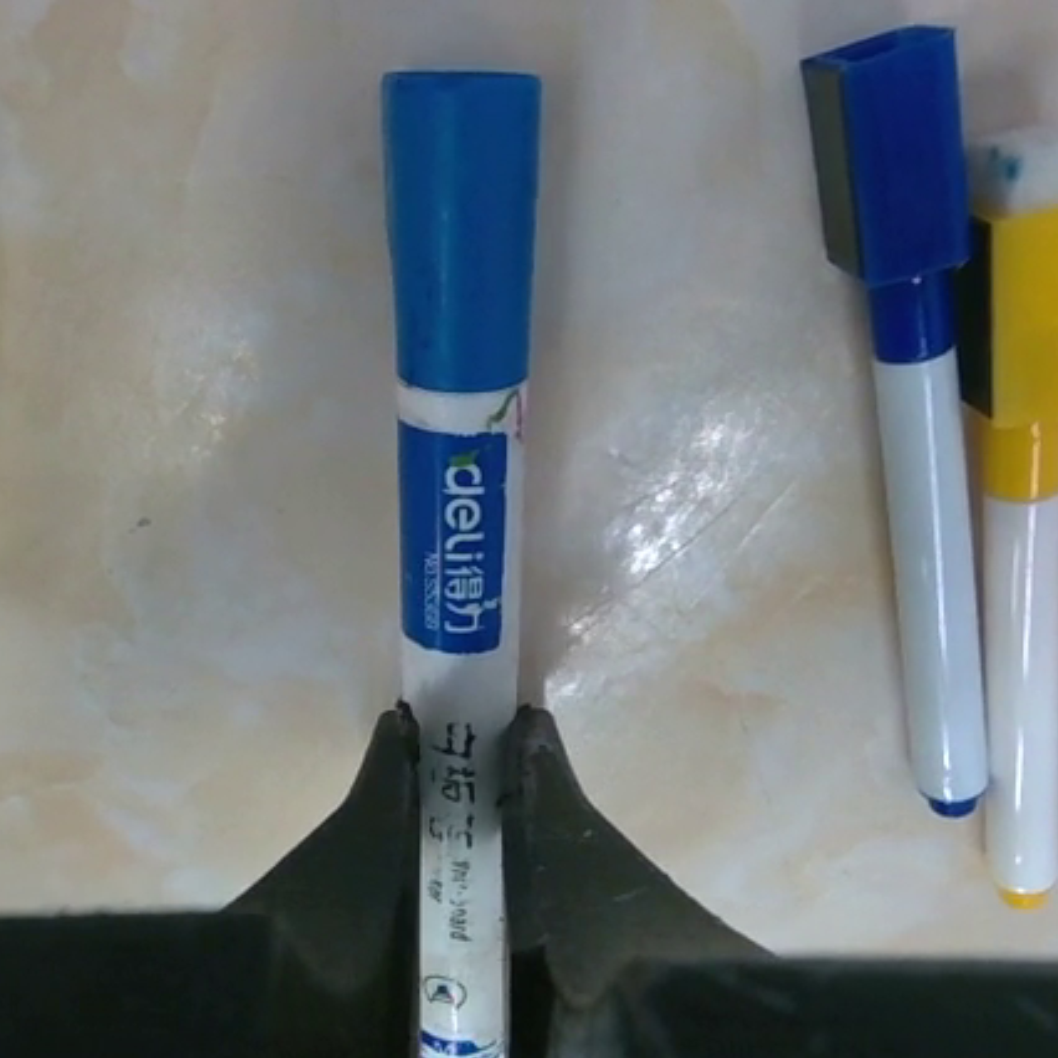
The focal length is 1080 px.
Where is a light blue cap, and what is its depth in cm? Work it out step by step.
Position in the image: (460, 113)
Opposite edges: (461, 73), (461, 391)
Size in pixels = 391 - 73 = 318 px
Actual size ≈ 3.0 cm
Distance from the camera = focal length · actual size / size in pixels = 1080 · 3.0 / 318 = 10.2 cm
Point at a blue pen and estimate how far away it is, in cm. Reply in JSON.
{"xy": [885, 88], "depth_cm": 10.4}
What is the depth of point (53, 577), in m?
0.139
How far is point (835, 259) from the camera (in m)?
0.121
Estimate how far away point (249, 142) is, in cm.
11.6
